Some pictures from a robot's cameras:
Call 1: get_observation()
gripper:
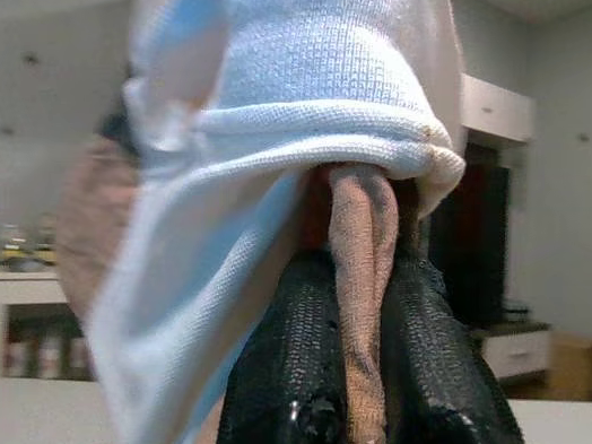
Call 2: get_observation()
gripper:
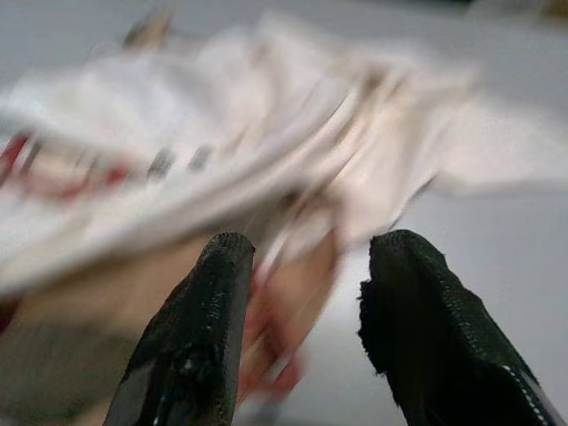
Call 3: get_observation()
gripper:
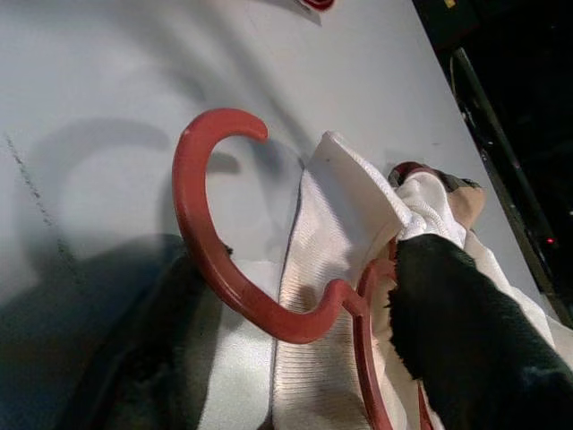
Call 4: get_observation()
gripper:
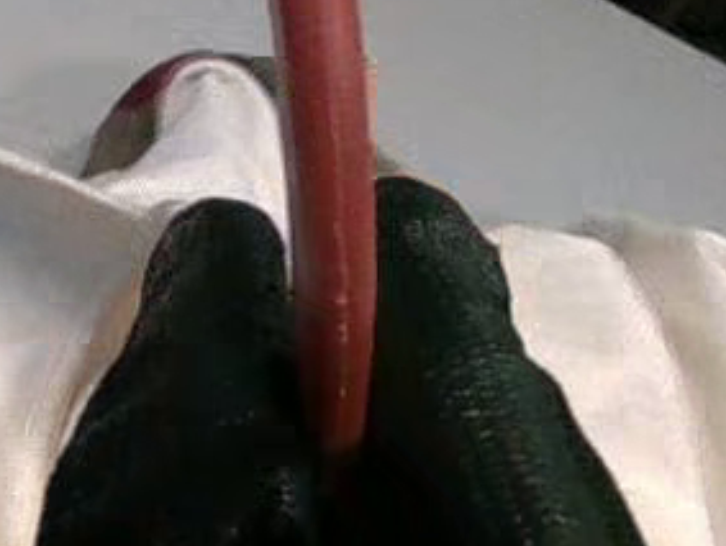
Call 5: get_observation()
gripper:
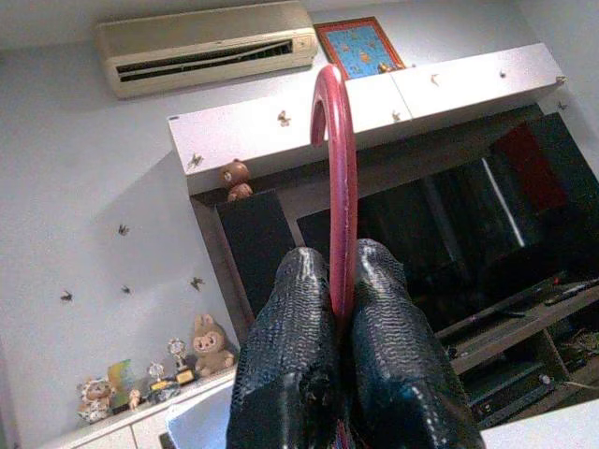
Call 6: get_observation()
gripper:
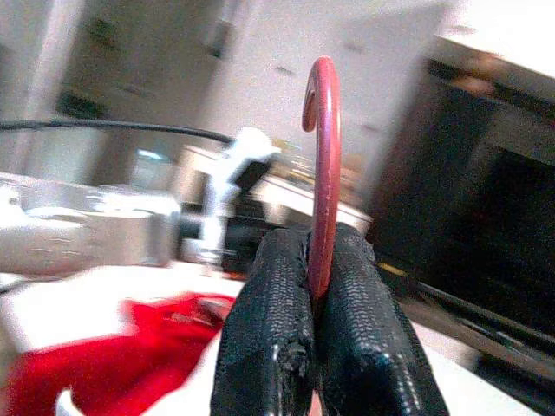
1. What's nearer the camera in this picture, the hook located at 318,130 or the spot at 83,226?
The hook located at 318,130 is closer to the camera.
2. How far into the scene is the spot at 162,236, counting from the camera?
It's roughly 27.0 cm from the lens.
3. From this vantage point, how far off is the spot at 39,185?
The spot at 39,185 sits about 24.0 cm away.
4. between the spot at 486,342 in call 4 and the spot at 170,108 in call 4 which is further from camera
The spot at 170,108 in call 4 is more distant.
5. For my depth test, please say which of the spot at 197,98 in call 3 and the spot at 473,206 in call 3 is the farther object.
The spot at 473,206 in call 3 is further.
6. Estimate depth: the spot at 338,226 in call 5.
Approximately 6.7 cm.
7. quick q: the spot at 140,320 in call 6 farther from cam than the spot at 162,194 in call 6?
yes
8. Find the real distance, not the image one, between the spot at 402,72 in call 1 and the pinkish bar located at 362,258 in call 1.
Estimated: 4.1 cm.
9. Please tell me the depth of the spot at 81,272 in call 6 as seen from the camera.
Maybe 24.9 cm.
